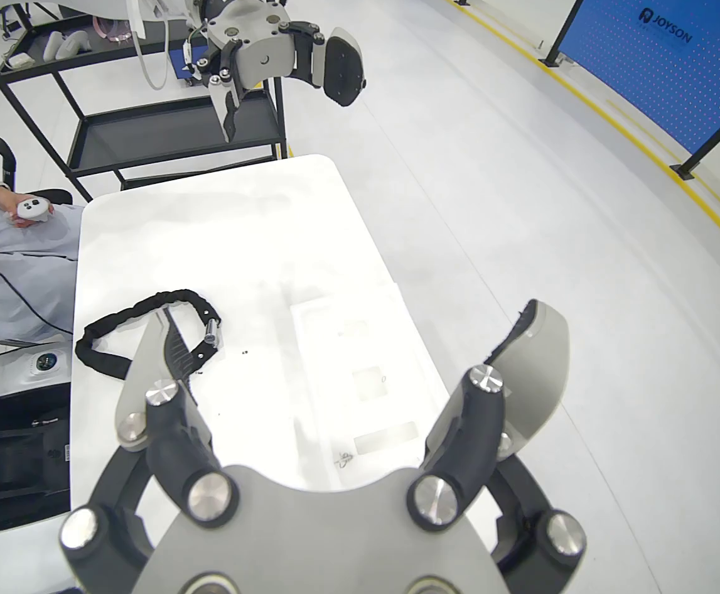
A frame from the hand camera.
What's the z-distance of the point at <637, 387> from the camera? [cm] 124.4cm.
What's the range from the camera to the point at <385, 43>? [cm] 242.2cm.
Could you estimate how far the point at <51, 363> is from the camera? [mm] 651mm.
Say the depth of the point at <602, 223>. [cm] 167.5cm.
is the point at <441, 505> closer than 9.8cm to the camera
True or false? True.
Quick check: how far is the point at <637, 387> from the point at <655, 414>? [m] 0.119m.
